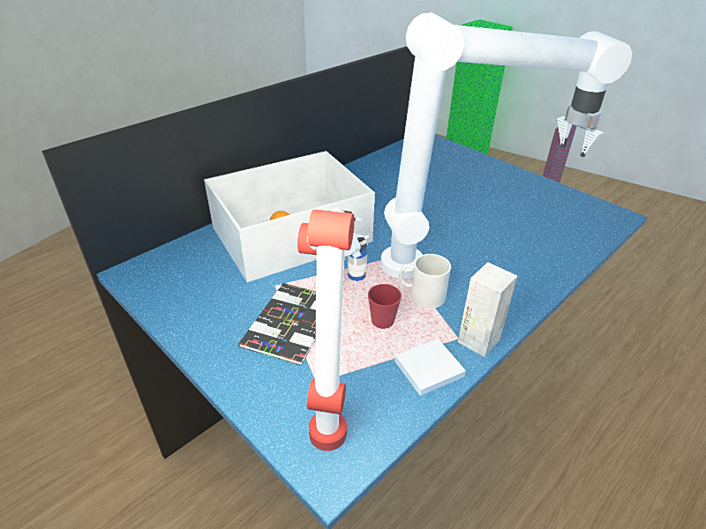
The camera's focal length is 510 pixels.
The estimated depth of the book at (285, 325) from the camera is 1.24 metres.
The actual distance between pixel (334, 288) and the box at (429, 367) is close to 0.42 metres.
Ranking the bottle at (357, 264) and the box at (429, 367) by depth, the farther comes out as the bottle.
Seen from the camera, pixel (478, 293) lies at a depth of 1.10 metres.
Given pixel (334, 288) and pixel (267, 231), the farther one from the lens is pixel (267, 231).
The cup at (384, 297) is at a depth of 1.27 metres.
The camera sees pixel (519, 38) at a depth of 1.10 metres.
